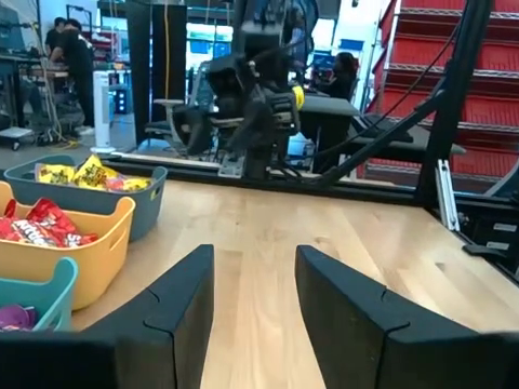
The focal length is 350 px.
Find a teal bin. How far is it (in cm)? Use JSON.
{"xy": [83, 200], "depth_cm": 44.4}
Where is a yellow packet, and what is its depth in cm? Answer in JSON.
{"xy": [50, 173], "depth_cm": 55.0}
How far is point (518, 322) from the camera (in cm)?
39.6
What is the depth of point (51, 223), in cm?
43.2
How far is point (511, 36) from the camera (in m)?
2.682
